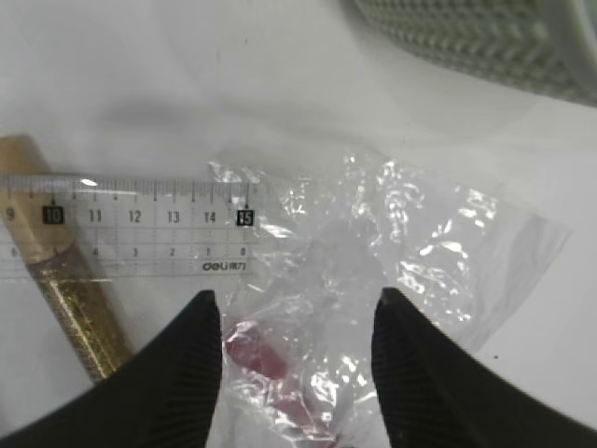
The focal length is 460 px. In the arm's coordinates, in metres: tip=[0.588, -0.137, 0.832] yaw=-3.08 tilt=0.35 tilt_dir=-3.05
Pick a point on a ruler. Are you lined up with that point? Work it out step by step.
Ruler: pixel (131, 230)
Spot straight below the gripper: (251, 232)
Error right in the image ≈ -0.037 m
Error up in the image ≈ 0.015 m
Image right, in the arm's axes = (cos(yaw), sin(yaw)) = (cos(-3.08), sin(-3.08)) = (-0.998, -0.062)
Image up, in the arm's axes = (-sin(yaw), cos(yaw)) = (0.062, -0.998)
Move = error right * image right + error up * image up = -0.037 * (-0.998, -0.062) + 0.015 * (0.062, -0.998) = (0.038, -0.013) m
New position = tip + move = (0.588, -0.137) + (0.038, -0.013) = (0.626, -0.150) m
Length of the move = sqrt(0.038^2 + (-0.013)^2) = 0.040 m
Lined up (within 0.02 m)? 0.040 >= 0.02, so no
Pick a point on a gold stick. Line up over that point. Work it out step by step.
Gold stick: pixel (75, 309)
Spot straight below the gripper: (251, 232)
Error right in the image ≈ -0.056 m
Error up in the image ≈ -0.009 m
Image right, in the arm's axes = (cos(yaw), sin(yaw)) = (cos(-3.08), sin(-3.08)) = (-0.998, -0.062)
Image up, in the arm's axes = (-sin(yaw), cos(yaw)) = (0.062, -0.998)
Move = error right * image right + error up * image up = -0.056 * (-0.998, -0.062) + (-0.009) * (0.062, -0.998) = (0.055, 0.012) m
New position = tip + move = (0.588, -0.137) + (0.055, 0.012) = (0.643, -0.125) m
Length of the move = sqrt(0.055^2 + 0.012^2) = 0.056 m
Already lined up (within 0.02 m)? 0.056 >= 0.02, so no
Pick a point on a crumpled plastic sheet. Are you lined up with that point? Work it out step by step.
Crumpled plastic sheet: pixel (392, 233)
Spot straight below the gripper: (251, 232)
Error right in the image ≈ 0.057 m
Error up in the image ≈ -0.011 m
Image right, in the arm's axes = (cos(yaw), sin(yaw)) = (cos(-3.08), sin(-3.08)) = (-0.998, -0.062)
Image up, in the arm's axes = (-sin(yaw), cos(yaw)) = (0.062, -0.998)
Move = error right * image right + error up * image up = 0.057 * (-0.998, -0.062) + (-0.011) * (0.062, -0.998) = (-0.058, 0.007) m
New position = tip + move = (0.588, -0.137) + (-0.058, 0.007) = (0.530, -0.130) m
Length of the move = sqrt((-0.058)^2 + 0.007^2) = 0.058 m
Lined up (within 0.02 m)? 0.058 >= 0.02, so no
